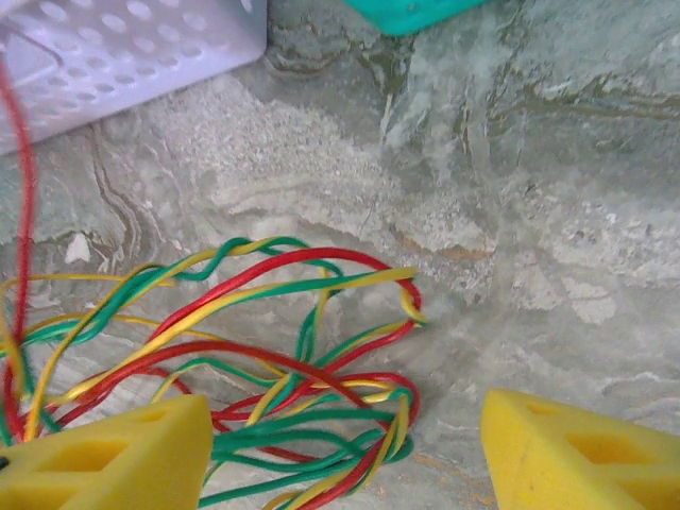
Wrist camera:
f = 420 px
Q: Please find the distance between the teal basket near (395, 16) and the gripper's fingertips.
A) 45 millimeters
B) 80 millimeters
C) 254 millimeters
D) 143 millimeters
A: D)
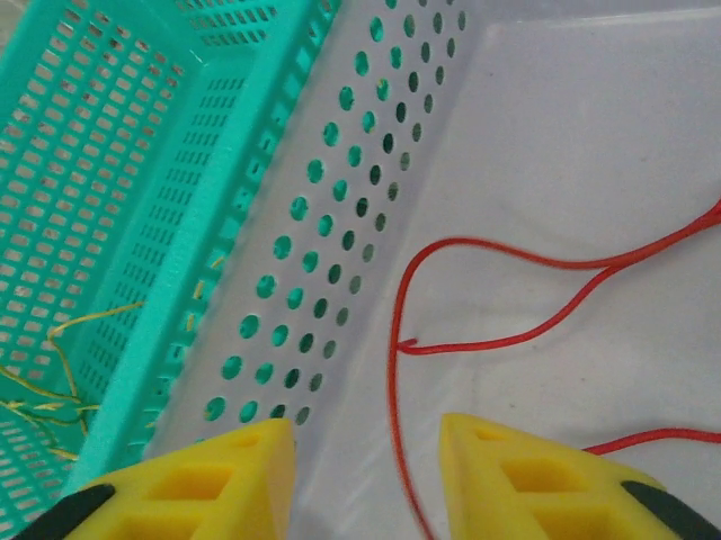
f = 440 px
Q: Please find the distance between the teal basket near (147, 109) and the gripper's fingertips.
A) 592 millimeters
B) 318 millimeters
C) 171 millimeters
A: B)
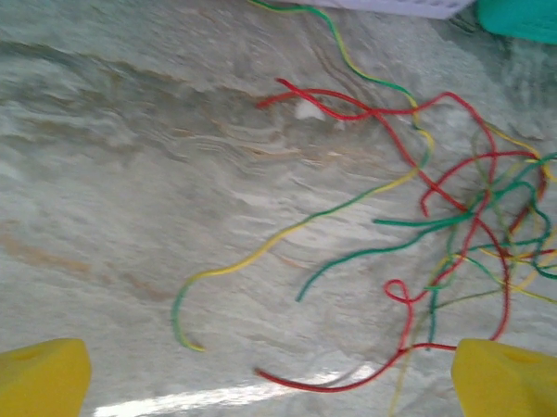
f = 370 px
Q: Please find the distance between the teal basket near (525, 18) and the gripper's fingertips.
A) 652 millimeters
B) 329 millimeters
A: B)
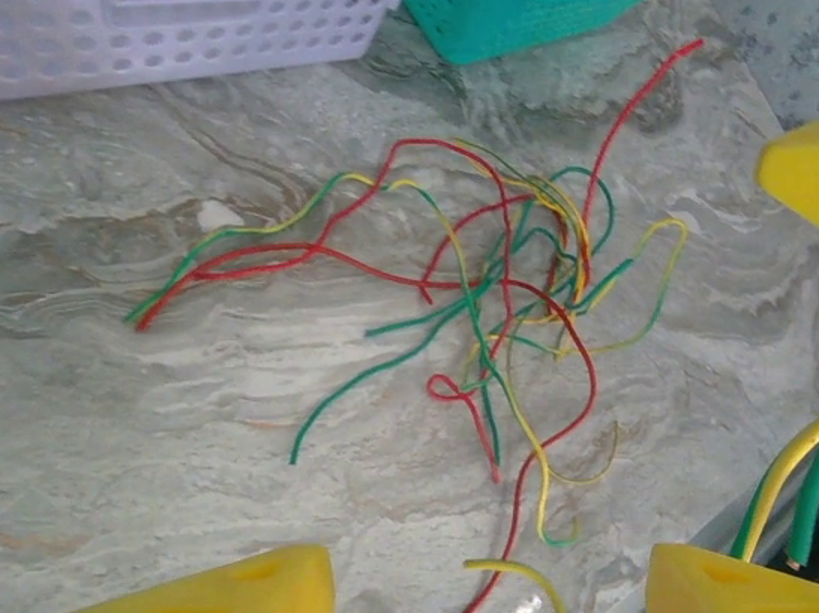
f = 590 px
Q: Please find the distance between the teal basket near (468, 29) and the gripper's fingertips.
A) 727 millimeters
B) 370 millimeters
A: B)
